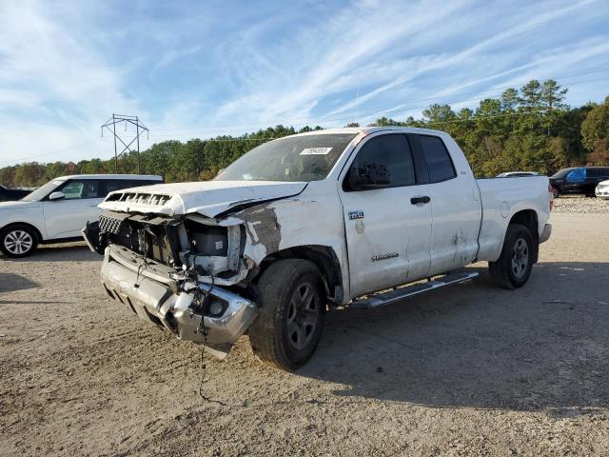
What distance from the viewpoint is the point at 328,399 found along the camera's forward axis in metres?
3.53

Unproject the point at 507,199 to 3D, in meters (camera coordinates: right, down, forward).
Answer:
(2.57, -0.37, 6.34)

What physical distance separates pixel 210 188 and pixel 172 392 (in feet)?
4.99

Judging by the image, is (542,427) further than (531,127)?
No

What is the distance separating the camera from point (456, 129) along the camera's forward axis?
7756cm

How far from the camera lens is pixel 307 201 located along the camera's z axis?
406 cm

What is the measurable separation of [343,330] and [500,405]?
189cm

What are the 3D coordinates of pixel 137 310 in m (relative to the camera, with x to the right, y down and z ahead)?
(-1.34, 0.66, 4.02)

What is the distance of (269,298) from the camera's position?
12.0 feet

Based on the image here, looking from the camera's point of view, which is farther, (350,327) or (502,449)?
(350,327)

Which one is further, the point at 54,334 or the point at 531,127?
the point at 531,127

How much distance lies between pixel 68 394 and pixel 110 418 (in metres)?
0.58

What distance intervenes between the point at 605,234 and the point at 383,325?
9420mm

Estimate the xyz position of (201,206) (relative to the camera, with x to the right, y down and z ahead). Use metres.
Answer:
(-0.73, -0.16, 3.52)

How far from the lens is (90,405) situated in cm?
346

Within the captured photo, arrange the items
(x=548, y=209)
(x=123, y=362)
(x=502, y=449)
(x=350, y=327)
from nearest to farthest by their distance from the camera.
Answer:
(x=502, y=449), (x=123, y=362), (x=350, y=327), (x=548, y=209)

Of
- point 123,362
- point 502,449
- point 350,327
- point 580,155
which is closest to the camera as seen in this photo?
point 502,449

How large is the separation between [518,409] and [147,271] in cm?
285

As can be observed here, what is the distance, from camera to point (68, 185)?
444 inches

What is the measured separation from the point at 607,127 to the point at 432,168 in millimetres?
67062

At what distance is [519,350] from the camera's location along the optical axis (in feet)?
14.5

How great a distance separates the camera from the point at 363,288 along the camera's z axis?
454 cm

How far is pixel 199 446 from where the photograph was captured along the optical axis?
2912mm
